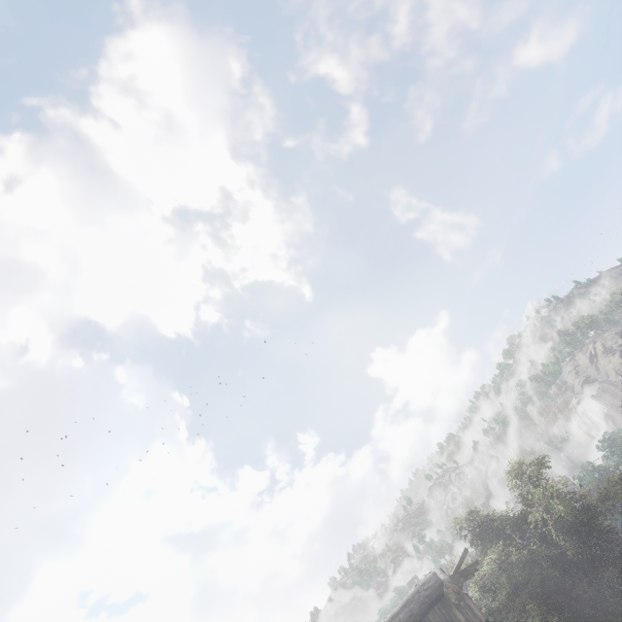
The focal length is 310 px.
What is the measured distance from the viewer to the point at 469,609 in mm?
7559

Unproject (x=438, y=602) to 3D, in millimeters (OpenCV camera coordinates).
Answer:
(3215, 7323, 7824)

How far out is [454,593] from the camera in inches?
306

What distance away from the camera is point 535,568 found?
15.5m

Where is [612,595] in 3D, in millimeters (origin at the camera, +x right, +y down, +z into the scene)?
(13956, 13147, 14383)

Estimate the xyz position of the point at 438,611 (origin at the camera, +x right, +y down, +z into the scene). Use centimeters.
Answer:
(317, 746, 771)

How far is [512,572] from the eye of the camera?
53.0ft

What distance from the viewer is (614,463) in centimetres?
5400

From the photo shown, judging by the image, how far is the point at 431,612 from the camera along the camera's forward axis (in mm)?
7738

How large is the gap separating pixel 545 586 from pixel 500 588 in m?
2.01

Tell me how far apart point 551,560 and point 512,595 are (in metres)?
3.62

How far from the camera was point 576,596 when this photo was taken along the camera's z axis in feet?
48.3

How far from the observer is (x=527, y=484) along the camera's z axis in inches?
742

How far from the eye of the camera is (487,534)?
19.5 metres

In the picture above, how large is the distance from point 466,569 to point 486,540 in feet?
41.3

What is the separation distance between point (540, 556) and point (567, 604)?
187 centimetres
